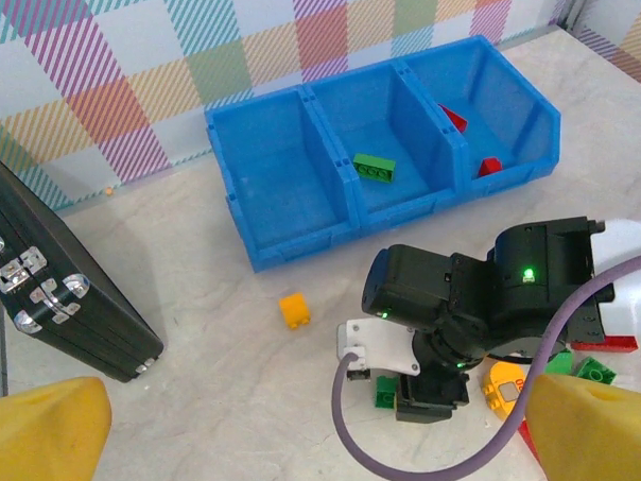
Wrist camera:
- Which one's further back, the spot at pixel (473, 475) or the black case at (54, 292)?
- The spot at pixel (473, 475)
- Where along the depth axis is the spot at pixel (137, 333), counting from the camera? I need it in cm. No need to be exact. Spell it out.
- Forty-six centimetres
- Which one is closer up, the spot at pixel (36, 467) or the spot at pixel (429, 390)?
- The spot at pixel (36, 467)
